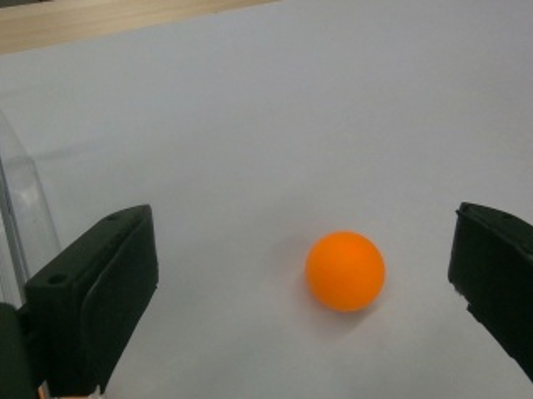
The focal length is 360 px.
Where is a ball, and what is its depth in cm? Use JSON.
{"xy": [345, 271], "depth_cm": 17.2}
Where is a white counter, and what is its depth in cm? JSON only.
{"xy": [380, 101], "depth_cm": 29.8}
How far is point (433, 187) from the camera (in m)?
0.254
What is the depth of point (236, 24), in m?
0.329
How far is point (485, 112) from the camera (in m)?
0.309
